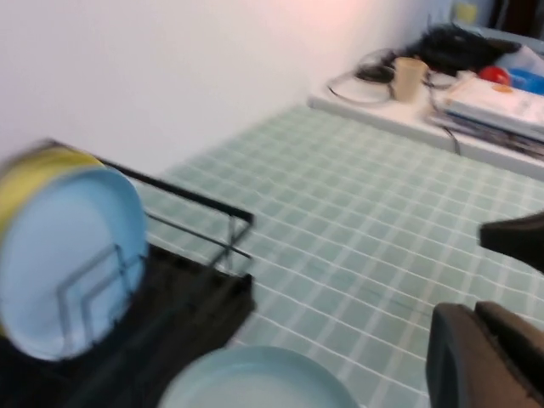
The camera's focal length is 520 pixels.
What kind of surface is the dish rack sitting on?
Pale green checked tabletop
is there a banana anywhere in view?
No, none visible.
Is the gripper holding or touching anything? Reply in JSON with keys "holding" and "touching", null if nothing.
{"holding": null, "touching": null}
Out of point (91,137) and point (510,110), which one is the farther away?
Point (510,110)
